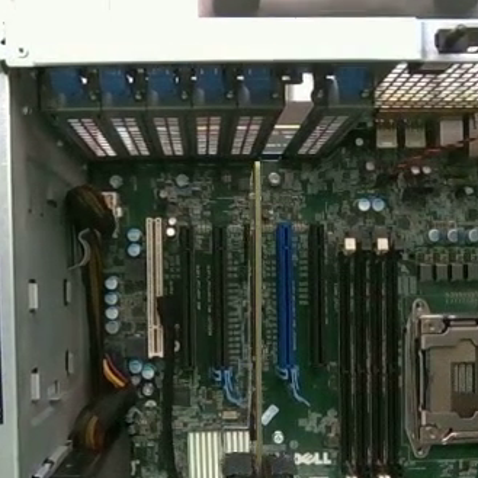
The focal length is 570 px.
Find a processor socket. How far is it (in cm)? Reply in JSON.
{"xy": [464, 356], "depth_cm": 37.1}
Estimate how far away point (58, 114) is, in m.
0.262
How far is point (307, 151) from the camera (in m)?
0.350
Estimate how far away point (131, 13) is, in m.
0.379
